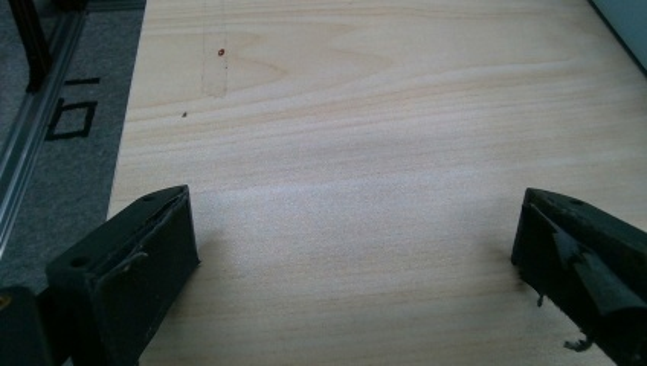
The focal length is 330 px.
(1) What depth does the camera see the basket at 629,23 at?
A. 280 mm
B. 128 mm
Solution: B
(2) Is pixel 193,145 at a shallower depth than pixel 429,23?
A. Yes
B. No
Solution: A
(3) Distance from camera to pixel 319,171: does it exceed 240 mm?
A. Yes
B. No
Solution: B
(4) Is pixel 168,299 farther from the camera than pixel 212,134, or is it the other way around?
A. pixel 168,299
B. pixel 212,134
Solution: B
